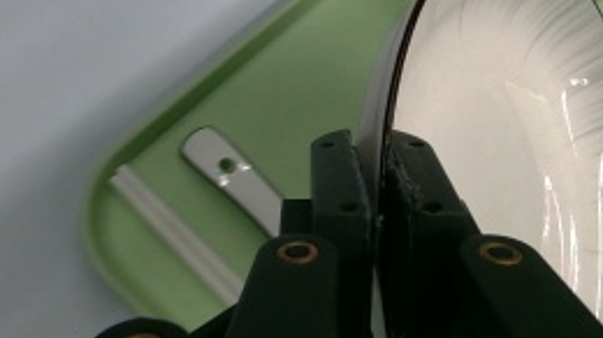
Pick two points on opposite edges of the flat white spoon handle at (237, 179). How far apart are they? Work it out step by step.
Actual size ~ 1.5 cm
Opposite edges: (225, 192), (250, 165)
Size in pixels = sqrt((250 - 225)**2 + (192 - 165)**2) = 37 px
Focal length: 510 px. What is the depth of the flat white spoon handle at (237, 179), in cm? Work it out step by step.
Distance from the camera = focal length * actual size / size in pixels = 510 * 1.5 / 37 = 20.7 cm
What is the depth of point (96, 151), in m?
0.195
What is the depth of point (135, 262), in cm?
18.5
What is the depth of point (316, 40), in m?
0.239
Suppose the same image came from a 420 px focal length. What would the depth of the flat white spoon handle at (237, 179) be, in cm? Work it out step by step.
Distance from the camera = focal length * actual size / size in pixels = 420 * 1.5 / 37 = 17.0 cm
